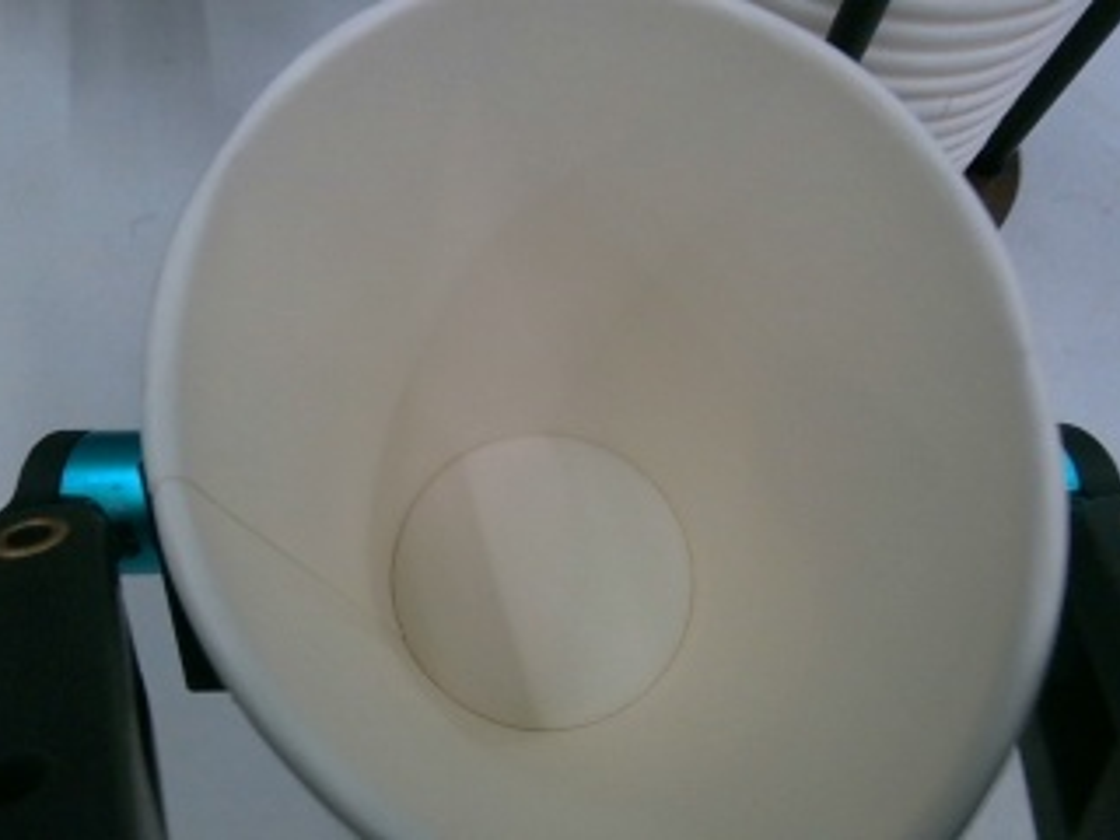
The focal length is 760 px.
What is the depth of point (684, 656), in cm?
11.1
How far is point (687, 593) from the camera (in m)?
0.119
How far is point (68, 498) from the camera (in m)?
0.077
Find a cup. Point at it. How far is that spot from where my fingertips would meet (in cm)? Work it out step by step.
Where the fingertips would meet: pixel (545, 463), depth ≈ 11.2 cm
Cup: pixel (600, 421), depth ≈ 12.9 cm
Ahead = object depth − fingertip depth = 12.9 − 11.2 = 1.7 cm
Right of the fingertips ≈ 1.1 cm
Down from the fingertips ≈ -0.6 cm
Straight-line distance = √(ahead² + right² + down²) = √(1.7² + 1.1² + (-0.6)²) = 2.1 cm
